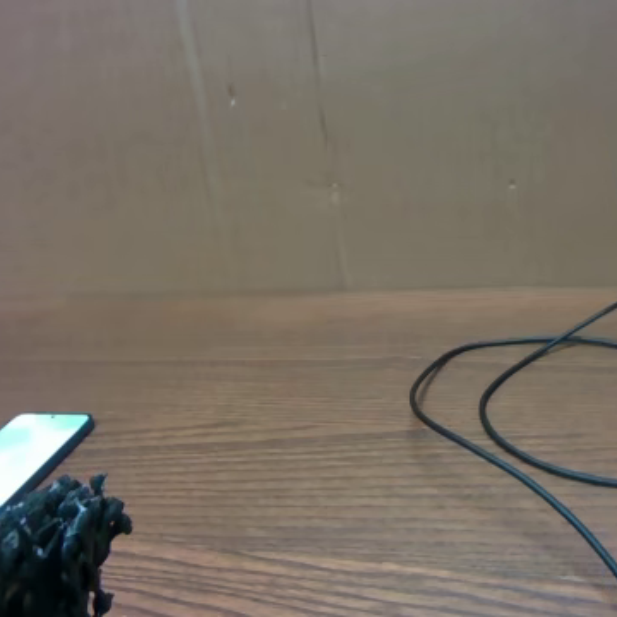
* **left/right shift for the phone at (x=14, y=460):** 10.7in left
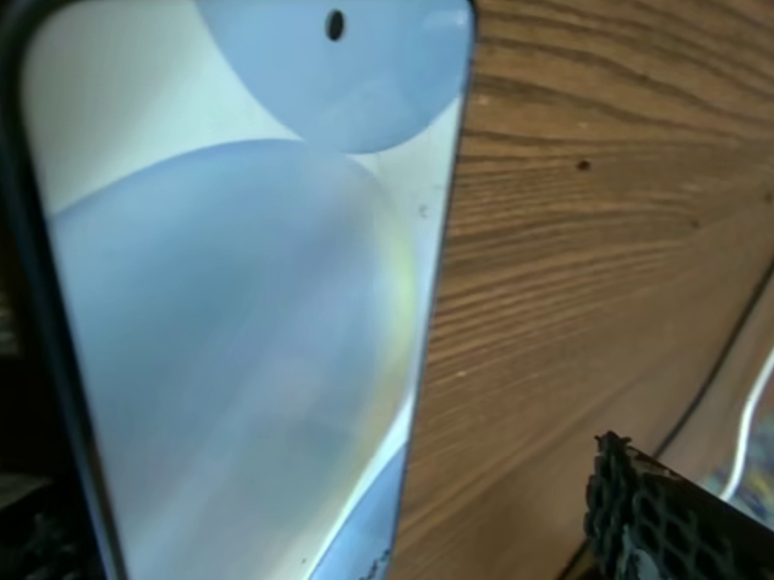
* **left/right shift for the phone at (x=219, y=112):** 0.7in left
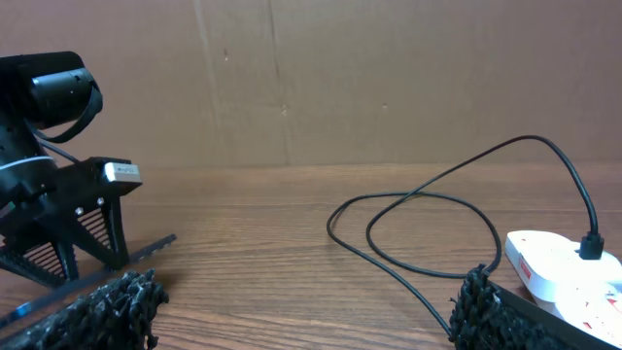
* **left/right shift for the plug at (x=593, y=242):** 9.1in right
